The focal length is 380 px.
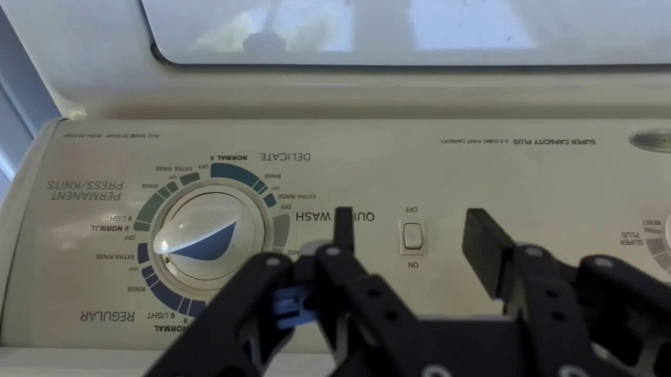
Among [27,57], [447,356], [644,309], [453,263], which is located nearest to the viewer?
[447,356]

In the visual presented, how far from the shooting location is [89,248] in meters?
0.232

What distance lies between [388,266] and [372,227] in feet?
0.080

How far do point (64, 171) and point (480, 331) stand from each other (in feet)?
0.869

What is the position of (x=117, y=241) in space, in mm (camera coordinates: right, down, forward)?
(-134, 31, 232)

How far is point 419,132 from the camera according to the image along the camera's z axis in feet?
0.832

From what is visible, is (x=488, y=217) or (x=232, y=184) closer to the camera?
(x=488, y=217)

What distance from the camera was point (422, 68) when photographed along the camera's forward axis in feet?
0.876

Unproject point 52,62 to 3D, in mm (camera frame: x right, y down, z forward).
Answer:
(-195, -87, 262)

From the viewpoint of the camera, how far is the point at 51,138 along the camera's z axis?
256 millimetres

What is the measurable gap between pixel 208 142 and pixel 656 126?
29.5 centimetres

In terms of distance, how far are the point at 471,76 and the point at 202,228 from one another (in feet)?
0.665

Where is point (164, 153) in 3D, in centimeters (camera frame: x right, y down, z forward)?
(-11.3, -2.4, 25.0)

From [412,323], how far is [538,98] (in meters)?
0.246

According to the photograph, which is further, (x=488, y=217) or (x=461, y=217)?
(x=461, y=217)

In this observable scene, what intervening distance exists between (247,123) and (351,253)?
166 millimetres

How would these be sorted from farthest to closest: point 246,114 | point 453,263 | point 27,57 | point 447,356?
point 27,57, point 246,114, point 453,263, point 447,356

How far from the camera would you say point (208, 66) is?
0.267 metres

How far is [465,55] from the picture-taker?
10.16 inches

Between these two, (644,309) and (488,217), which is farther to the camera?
(488,217)

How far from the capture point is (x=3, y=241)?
9.00 inches

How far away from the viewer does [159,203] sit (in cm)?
23.8

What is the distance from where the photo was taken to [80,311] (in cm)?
22.4
